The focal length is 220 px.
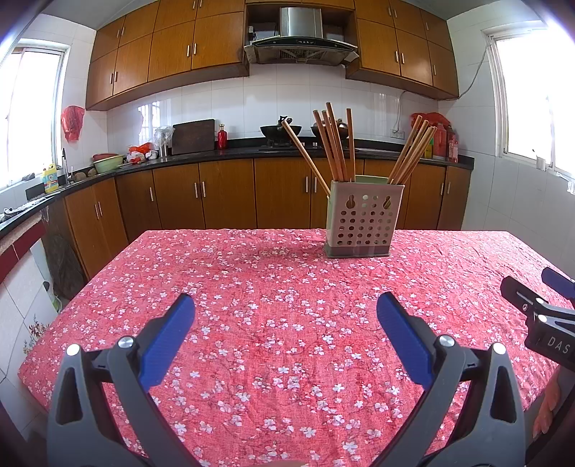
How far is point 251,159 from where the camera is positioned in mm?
1375

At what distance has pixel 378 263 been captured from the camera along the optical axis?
0.384 m

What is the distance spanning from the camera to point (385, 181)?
0.385 m

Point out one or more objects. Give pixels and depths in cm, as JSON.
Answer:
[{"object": "red floral tablecloth", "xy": [288, 273], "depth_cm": 36.1}, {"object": "perforated utensil holder", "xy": [363, 219], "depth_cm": 37.5}, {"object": "wooden chopsticks", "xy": [334, 144], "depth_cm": 29.4}, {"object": "bench", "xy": [252, 323], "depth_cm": 25.6}]

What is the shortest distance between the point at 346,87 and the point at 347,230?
76.08 inches

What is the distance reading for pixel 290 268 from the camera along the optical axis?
37.4cm

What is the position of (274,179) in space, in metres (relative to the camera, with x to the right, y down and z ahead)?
(-0.082, -0.365, 1.441)

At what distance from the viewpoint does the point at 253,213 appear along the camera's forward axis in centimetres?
152.9

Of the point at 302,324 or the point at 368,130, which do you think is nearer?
the point at 302,324

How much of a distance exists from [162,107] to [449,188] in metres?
2.741

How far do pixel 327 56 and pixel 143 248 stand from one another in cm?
191.0

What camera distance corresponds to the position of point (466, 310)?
0.790 ft

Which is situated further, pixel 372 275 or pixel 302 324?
pixel 372 275

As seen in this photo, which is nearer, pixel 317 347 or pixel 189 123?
pixel 317 347

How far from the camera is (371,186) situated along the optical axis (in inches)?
13.49

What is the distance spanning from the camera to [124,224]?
1492 millimetres

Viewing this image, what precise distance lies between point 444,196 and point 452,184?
146mm

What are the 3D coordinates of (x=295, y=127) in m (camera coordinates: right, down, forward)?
(0.062, -0.788, 1.490)
